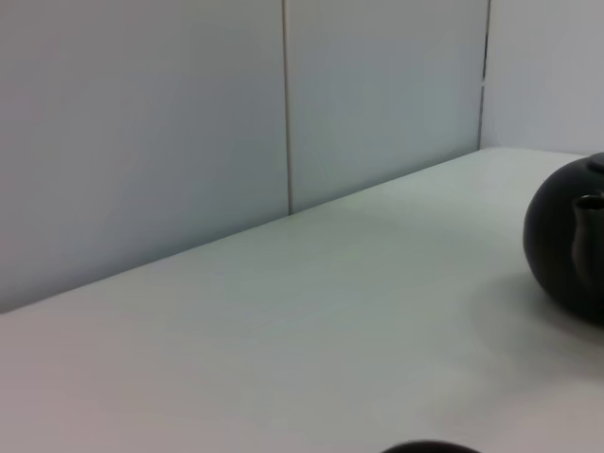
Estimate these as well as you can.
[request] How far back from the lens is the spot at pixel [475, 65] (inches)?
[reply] 30.9 in
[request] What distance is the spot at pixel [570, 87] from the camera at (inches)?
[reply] 29.4 in
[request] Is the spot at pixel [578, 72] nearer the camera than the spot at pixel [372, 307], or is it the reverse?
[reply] the spot at pixel [372, 307]
